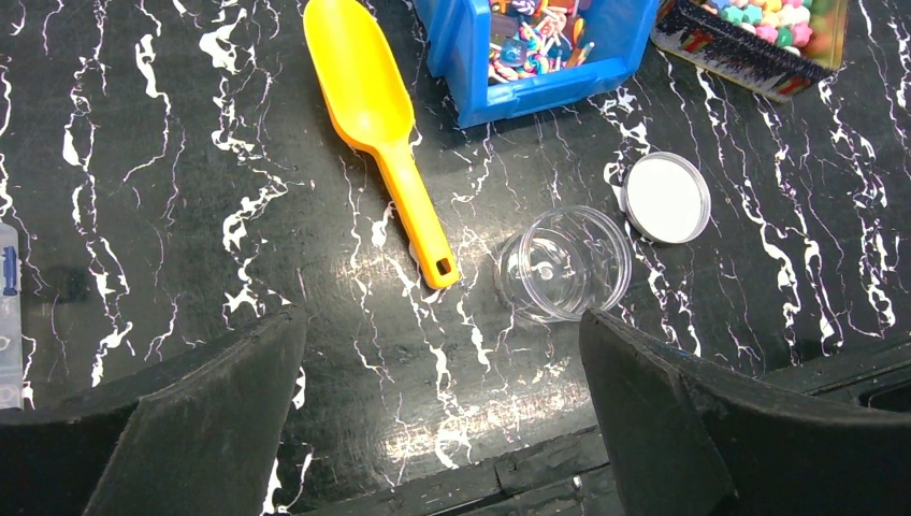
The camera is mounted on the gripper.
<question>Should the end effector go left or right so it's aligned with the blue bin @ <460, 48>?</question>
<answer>Right.</answer>
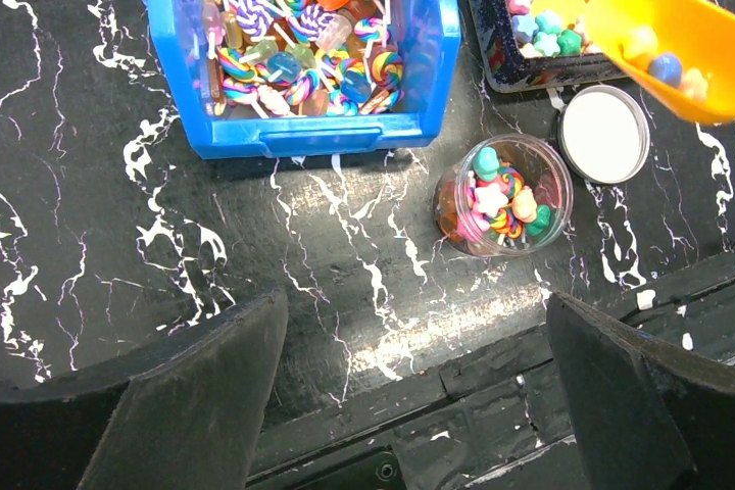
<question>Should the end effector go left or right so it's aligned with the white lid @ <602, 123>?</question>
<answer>Right.</answer>
